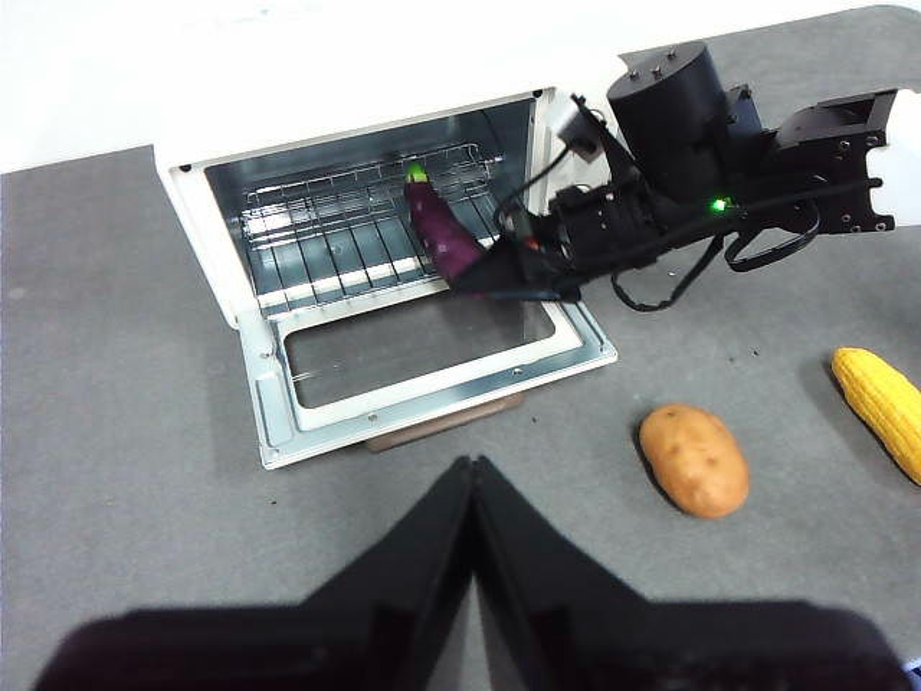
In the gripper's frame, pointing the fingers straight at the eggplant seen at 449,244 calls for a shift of 2cm to the left and 4cm down.
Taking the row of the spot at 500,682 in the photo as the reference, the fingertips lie above it.
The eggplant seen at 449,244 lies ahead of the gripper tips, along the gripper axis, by 44cm.
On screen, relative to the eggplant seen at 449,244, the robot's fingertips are lower.
